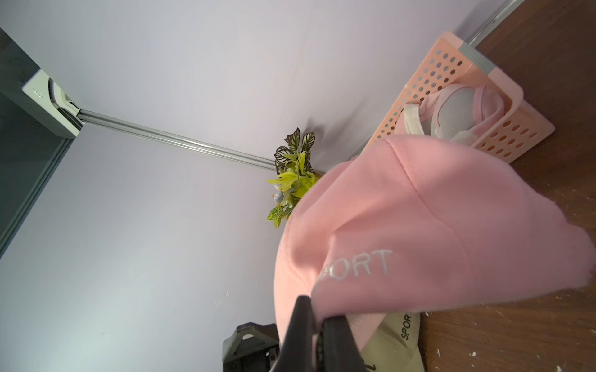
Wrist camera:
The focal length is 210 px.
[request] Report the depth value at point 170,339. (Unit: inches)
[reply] 23.9 in
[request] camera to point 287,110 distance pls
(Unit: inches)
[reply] 23.6 in
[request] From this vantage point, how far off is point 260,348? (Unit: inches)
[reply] 10.0 in
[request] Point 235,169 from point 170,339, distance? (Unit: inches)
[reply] 21.0 in
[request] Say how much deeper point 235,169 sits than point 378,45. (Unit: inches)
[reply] 14.9 in
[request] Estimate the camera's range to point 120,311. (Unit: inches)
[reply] 23.2 in
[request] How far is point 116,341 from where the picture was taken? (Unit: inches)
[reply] 22.5 in
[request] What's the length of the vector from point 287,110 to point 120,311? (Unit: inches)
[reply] 28.2 in
